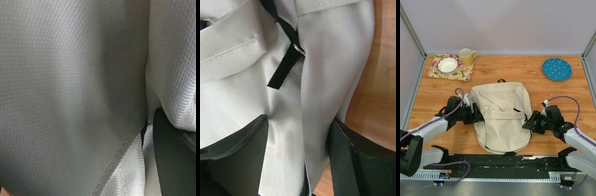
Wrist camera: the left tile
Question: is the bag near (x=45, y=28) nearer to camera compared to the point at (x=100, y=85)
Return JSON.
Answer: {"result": true}

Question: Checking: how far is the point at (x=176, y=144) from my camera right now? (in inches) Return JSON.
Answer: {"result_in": 5}

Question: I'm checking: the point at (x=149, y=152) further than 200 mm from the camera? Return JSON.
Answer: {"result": false}

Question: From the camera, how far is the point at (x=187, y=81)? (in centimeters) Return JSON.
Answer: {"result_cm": 11}

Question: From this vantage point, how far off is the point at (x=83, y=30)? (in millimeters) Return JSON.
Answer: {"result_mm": 101}

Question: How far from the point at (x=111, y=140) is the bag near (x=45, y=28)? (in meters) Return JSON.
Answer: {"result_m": 0.05}

